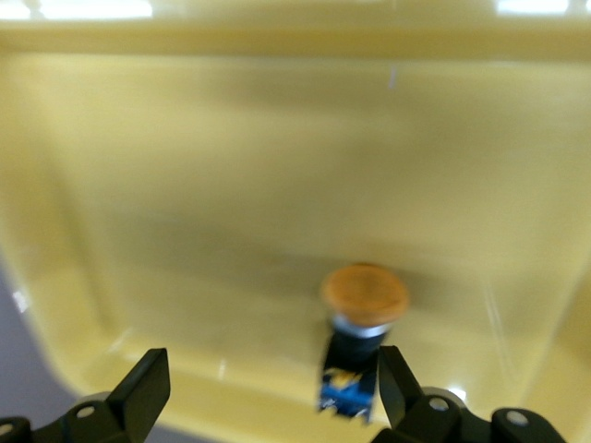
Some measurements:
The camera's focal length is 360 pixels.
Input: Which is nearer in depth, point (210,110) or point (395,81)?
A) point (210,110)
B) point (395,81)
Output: B
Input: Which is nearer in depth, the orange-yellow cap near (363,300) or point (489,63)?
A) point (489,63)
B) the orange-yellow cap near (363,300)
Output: A
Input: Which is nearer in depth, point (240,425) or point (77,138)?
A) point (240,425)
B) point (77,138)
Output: B
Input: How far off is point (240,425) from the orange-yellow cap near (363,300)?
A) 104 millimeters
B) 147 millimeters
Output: B
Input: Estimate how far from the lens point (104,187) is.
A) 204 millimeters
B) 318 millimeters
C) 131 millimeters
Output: A
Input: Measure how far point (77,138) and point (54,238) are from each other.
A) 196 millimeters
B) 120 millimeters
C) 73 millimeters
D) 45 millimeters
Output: C
